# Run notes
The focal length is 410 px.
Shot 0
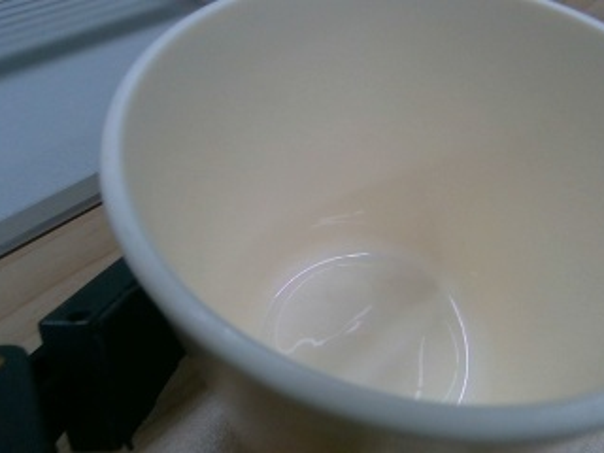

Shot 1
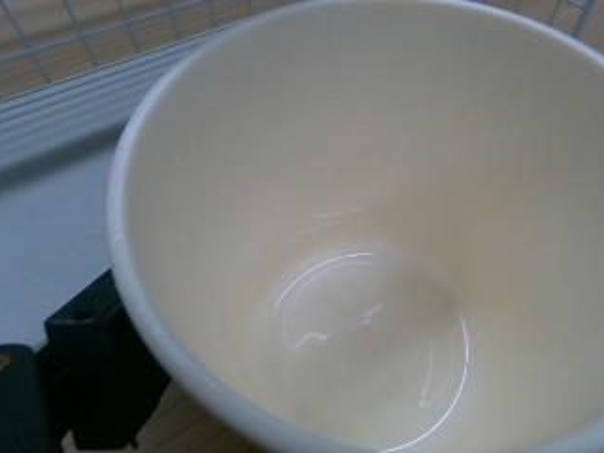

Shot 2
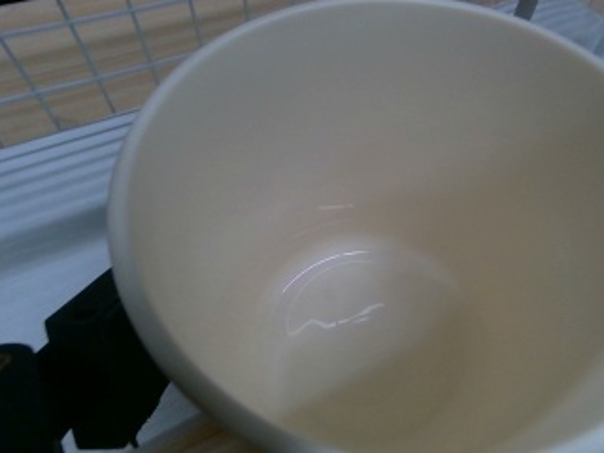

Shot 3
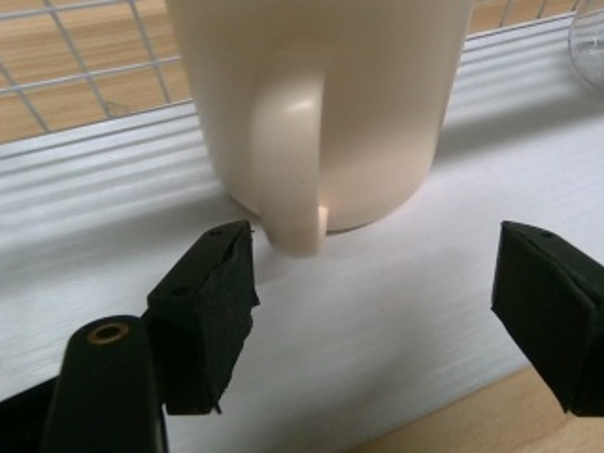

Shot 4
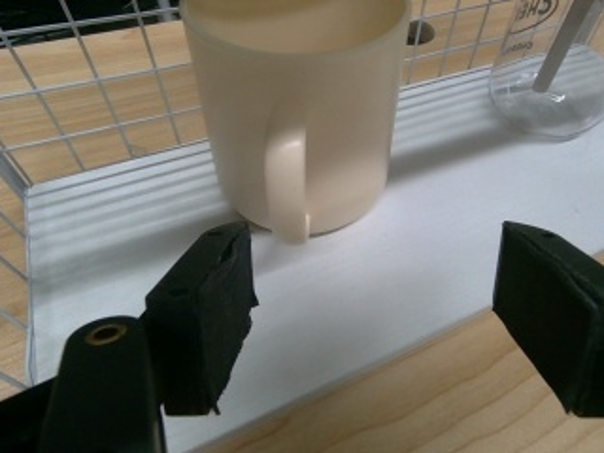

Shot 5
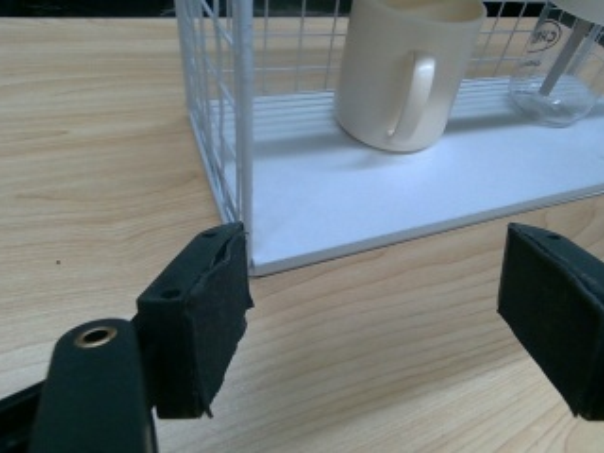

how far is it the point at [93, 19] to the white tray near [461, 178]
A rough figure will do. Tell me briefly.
They're about 0.37 m apart.
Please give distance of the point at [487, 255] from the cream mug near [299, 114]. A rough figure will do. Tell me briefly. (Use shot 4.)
I get 0.12 m.
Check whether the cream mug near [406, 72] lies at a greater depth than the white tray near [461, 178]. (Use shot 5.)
No.
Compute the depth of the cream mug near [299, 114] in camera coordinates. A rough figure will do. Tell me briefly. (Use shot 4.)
Looks like 0.12 m.
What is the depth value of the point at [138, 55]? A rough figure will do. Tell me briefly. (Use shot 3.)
The point at [138, 55] sits about 0.23 m away.
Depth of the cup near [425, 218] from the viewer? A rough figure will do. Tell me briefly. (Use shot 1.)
Its depth is about 0.12 m.
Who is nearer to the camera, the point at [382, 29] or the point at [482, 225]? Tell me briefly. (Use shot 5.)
Looks like the point at [382, 29].
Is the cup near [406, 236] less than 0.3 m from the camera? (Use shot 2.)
Yes.
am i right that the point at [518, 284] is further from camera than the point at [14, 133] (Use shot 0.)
No.
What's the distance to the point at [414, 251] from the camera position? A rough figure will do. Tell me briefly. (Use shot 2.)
It's about 0.13 m away.
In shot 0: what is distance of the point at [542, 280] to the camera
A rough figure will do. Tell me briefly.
Roughly 0.09 m from the viewpoint.
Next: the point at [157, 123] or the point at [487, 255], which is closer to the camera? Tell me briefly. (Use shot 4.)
Should be the point at [487, 255].
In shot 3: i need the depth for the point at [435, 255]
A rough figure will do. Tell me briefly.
Approximately 0.14 m.
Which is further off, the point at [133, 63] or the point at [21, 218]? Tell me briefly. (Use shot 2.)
The point at [133, 63] is the farther one.
